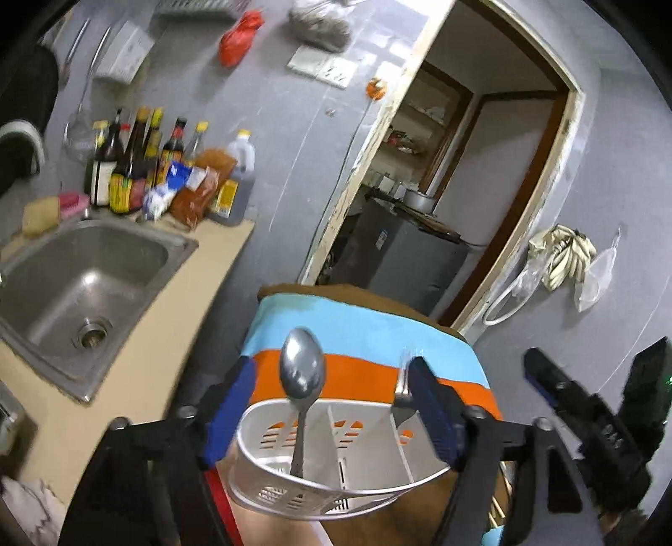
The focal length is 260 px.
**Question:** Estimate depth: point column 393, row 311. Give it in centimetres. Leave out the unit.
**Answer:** 57.7

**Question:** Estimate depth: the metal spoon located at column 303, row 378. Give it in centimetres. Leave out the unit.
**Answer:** 17.2

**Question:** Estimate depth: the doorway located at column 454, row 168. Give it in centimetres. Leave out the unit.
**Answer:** 164.7

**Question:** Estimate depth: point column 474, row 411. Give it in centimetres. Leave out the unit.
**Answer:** 7.3

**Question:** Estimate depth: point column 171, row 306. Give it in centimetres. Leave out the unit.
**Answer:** 33.5

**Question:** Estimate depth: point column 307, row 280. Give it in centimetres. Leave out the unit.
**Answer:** 86.0

